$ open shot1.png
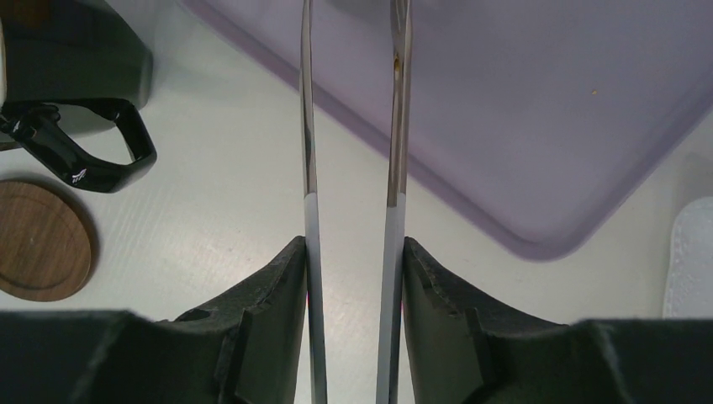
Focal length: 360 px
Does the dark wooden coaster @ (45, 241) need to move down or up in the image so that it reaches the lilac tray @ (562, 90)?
Up.
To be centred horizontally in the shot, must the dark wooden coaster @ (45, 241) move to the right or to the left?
Right.
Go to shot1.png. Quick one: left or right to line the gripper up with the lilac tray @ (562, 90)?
Right.
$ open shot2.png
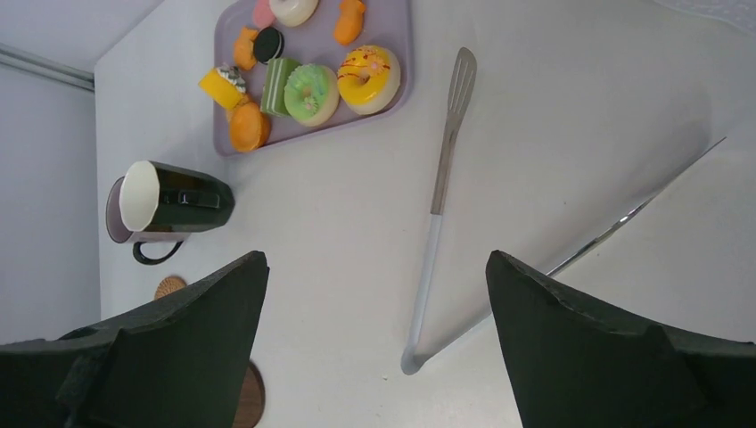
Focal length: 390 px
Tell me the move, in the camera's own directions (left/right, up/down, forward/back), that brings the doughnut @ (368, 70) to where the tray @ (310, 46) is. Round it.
7 cm to the left, 6 cm up, 8 cm forward.
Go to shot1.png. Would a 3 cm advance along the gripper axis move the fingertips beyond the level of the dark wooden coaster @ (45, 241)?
Nope.
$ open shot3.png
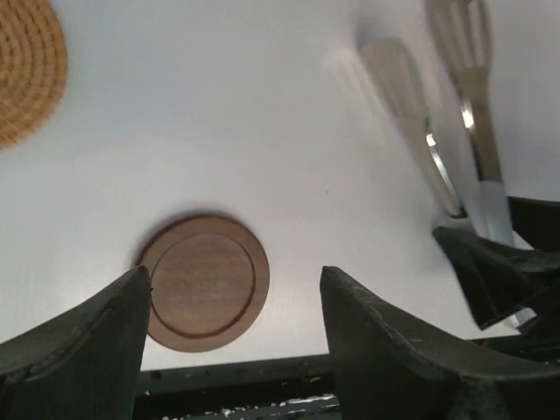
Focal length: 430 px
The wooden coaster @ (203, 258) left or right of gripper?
Left.
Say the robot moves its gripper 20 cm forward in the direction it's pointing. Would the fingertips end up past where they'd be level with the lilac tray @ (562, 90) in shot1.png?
Yep.
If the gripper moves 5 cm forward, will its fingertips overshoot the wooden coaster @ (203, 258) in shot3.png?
Nope.
